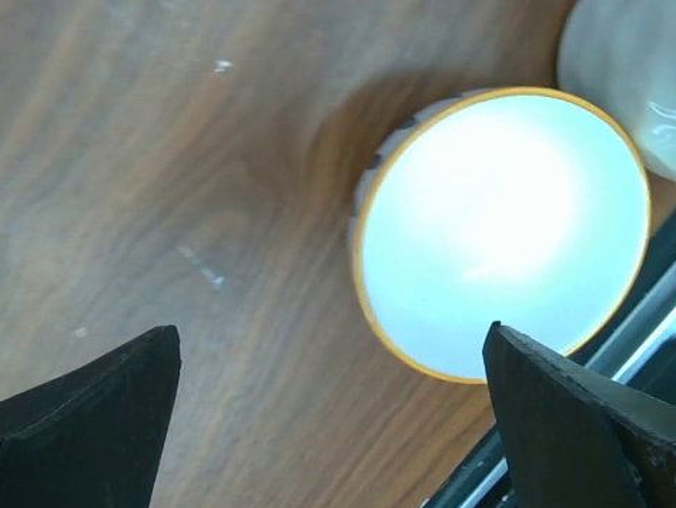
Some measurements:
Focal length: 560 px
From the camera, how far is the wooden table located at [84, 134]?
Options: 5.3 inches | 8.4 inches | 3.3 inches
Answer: 8.4 inches
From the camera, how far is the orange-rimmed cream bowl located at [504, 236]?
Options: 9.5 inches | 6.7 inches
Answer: 9.5 inches
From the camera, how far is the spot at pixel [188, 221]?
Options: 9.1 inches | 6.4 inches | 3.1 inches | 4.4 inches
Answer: 9.1 inches
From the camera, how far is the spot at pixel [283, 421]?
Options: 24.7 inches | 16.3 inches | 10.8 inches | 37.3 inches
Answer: 10.8 inches
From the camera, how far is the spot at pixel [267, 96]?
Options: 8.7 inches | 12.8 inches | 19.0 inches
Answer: 8.7 inches
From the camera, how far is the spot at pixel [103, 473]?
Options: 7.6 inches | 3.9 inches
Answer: 3.9 inches
